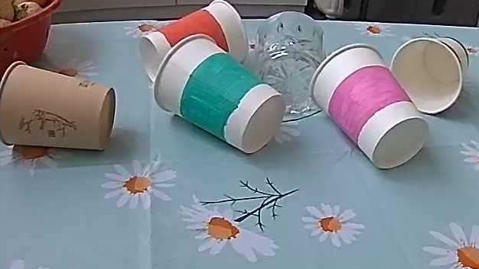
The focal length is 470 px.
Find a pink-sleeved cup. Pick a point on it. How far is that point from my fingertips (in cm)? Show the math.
Where the fingertips would meet: at (289, 268), depth ≈ 13.1 cm
Pink-sleeved cup: at (357, 91), depth ≈ 37.7 cm
Ahead = object depth - fingertip depth = 37.7 - 13.1 = 24.6 cm
Right of the fingertips ≈ 5.4 cm
Down from the fingertips ≈ -7.8 cm
Distance = √(ahead² + right² + down²) = √(24.6² + 5.4² + (-7.8)²) = 26.4 cm
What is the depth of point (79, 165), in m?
0.35
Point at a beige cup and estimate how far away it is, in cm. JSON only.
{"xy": [40, 108], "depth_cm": 32.3}
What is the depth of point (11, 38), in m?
0.40
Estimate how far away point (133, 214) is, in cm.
31.4
